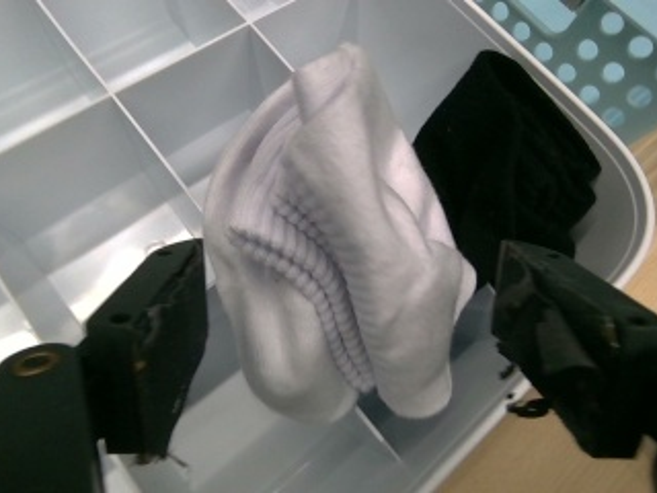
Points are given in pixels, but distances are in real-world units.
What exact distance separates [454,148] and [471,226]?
0.03 meters

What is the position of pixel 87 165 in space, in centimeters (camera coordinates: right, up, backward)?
(-9.7, 3.3, -17.6)

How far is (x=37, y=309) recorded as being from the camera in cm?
14.4

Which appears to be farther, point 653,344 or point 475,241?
point 475,241

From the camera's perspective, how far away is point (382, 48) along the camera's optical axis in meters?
0.21

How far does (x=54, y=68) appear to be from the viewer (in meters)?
0.21

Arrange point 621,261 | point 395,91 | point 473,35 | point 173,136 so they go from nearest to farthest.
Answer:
point 621,261
point 473,35
point 173,136
point 395,91

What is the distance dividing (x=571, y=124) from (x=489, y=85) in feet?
0.12

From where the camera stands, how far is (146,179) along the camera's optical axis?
0.667 ft

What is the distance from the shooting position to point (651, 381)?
0.224ft

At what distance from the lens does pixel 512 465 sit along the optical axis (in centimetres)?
18.9

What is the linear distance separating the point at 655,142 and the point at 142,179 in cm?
28.2

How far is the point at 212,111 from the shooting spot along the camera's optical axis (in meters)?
0.20

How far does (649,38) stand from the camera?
17.1 cm

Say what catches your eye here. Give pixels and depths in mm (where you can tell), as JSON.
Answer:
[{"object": "black sock", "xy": [504, 155], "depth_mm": 144}, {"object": "rolled white sock", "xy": [339, 268]}]

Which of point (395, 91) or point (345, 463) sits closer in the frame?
point (345, 463)

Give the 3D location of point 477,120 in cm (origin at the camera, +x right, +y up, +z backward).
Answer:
(4.9, 4.2, -14.9)

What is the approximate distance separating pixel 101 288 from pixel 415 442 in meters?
0.14
